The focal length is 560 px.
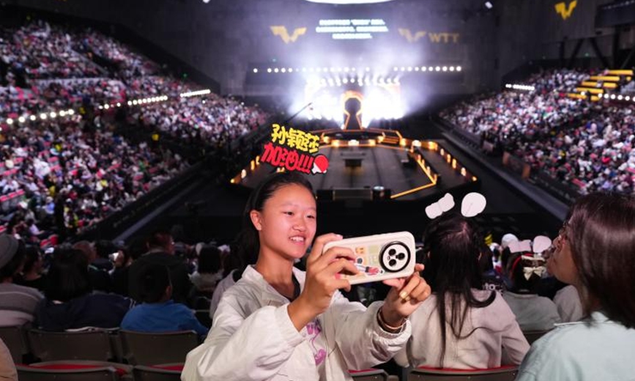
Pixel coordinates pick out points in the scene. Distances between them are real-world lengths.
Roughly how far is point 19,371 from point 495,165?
2102cm

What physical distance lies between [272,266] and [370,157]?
76.5 feet

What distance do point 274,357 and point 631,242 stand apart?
39.3 inches

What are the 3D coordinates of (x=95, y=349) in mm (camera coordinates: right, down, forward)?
(-1604, 1153, 4127)

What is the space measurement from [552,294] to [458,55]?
3895cm

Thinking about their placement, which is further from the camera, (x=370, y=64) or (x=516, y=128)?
(x=370, y=64)

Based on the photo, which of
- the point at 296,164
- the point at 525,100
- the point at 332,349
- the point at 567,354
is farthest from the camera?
the point at 525,100

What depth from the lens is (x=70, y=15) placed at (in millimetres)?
36528

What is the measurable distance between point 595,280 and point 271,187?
1198 millimetres

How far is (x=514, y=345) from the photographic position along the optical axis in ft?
9.94

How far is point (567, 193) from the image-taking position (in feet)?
50.6

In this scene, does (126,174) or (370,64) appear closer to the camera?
(126,174)

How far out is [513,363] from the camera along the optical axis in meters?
3.22

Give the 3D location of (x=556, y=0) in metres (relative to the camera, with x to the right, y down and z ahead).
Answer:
(15.14, -12.05, 34.81)

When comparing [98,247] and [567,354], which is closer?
[567,354]

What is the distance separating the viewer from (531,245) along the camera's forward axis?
6.98 metres

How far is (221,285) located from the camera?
4383 mm

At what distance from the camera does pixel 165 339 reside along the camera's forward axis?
3.87 m

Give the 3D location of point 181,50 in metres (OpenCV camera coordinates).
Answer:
(-10.10, -10.38, 42.81)

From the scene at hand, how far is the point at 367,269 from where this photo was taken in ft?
5.27

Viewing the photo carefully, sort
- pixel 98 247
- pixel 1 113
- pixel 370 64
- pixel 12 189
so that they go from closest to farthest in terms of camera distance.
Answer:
1. pixel 98 247
2. pixel 12 189
3. pixel 1 113
4. pixel 370 64

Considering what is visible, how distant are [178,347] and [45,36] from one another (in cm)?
3093

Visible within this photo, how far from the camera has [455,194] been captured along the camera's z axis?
56.6ft
